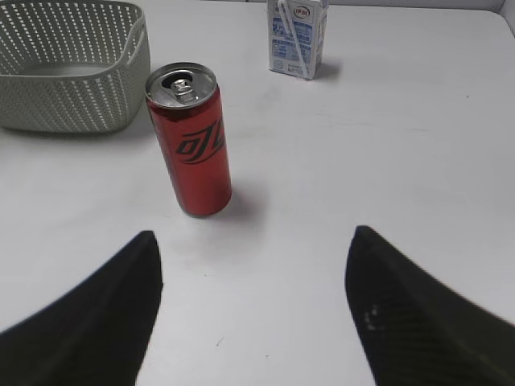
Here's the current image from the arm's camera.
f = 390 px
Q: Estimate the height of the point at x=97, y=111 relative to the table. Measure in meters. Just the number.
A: 0.047
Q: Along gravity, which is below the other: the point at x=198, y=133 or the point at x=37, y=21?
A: point at x=37, y=21
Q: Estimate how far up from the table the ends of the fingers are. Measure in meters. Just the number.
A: 0.209
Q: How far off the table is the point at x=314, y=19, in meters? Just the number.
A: 0.083
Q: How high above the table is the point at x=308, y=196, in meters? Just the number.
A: 0.000
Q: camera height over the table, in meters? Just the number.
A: 0.318
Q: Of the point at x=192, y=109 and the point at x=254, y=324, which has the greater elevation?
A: point at x=192, y=109
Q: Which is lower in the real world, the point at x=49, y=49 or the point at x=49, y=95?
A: point at x=49, y=49
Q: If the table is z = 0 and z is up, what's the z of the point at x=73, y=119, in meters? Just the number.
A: 0.036
